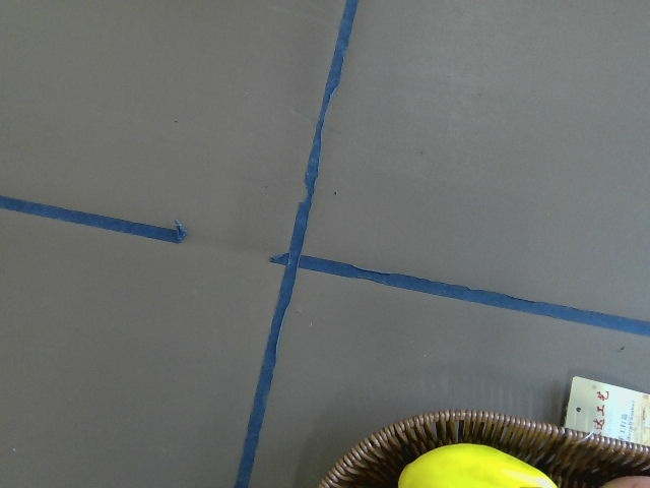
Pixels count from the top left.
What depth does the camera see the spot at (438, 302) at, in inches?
It's roughly 13.6 inches from the lens.
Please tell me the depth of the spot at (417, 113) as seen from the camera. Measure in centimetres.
Close to 37.1 centimetres.
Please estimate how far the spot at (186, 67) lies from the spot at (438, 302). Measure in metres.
roughly 0.280 metres
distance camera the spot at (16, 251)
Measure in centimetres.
It's roughly 37.9 centimetres from the lens.
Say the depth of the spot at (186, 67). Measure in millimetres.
Somewhere near 394 millimetres.
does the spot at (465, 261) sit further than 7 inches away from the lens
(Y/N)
Y
